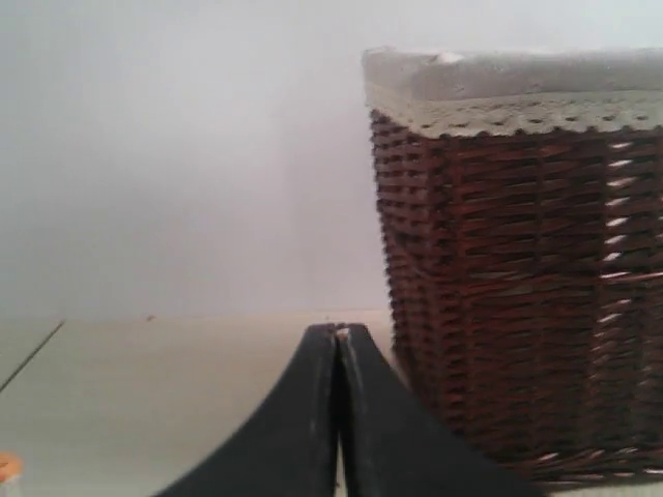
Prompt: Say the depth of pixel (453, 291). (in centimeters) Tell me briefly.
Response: The camera is separated from pixel (453, 291) by 37.7 cm.

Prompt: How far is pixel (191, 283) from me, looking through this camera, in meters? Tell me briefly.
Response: Relative to the camera, pixel (191, 283) sits at a depth of 0.731 m.

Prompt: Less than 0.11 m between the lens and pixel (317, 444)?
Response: yes

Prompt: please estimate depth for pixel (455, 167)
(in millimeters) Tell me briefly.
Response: Pixel (455, 167) appears at a camera distance of 348 mm.

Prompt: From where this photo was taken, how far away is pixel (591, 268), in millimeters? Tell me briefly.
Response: Looking through the camera, pixel (591, 268) is about 360 mm away.

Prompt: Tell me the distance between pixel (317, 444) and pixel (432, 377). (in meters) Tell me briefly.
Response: The direct distance between pixel (317, 444) and pixel (432, 377) works out to 0.394 m.

